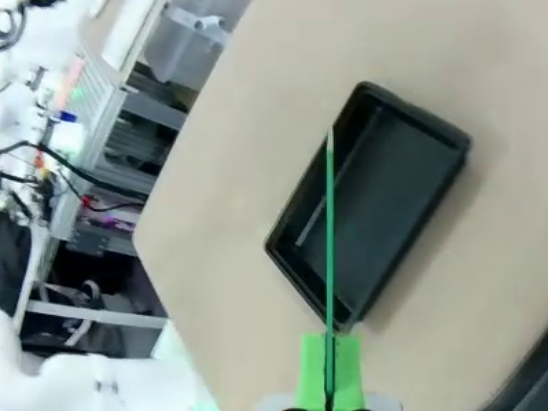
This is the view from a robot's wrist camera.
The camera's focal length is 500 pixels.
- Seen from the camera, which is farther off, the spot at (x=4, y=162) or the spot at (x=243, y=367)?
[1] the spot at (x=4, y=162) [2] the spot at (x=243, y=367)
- [1]
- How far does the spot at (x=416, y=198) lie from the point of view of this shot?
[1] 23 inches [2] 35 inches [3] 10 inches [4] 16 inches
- [4]
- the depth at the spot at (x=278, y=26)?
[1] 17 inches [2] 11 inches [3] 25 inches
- [3]
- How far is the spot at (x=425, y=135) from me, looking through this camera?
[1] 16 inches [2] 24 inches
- [1]
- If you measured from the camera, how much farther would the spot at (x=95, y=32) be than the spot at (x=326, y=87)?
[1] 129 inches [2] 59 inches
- [2]
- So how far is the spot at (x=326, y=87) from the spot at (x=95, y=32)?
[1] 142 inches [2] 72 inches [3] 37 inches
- [2]
